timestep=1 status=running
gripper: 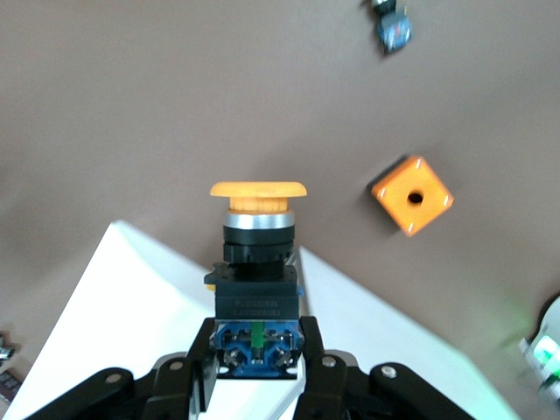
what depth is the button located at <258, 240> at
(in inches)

5.3 inches

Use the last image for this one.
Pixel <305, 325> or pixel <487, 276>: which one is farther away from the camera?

Pixel <487, 276>

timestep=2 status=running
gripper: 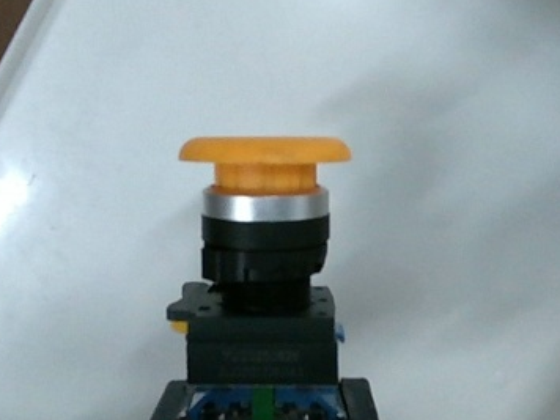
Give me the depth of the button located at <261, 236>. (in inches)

5.4 inches

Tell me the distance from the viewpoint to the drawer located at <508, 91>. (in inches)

7.3 inches

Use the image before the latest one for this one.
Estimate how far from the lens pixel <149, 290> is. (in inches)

12.4 inches

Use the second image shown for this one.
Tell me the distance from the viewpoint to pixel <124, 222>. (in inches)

8.1 inches

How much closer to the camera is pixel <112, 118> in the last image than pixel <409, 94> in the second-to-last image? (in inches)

10.8 inches

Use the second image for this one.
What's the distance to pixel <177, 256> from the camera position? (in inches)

8.2 inches

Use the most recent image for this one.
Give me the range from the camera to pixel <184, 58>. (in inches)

7.6 inches

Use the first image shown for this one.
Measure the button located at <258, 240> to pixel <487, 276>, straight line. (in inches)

21.5 inches

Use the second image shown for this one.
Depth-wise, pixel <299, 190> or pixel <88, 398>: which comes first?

Pixel <299, 190>

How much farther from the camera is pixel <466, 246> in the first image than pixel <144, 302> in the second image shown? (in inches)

12.7 inches

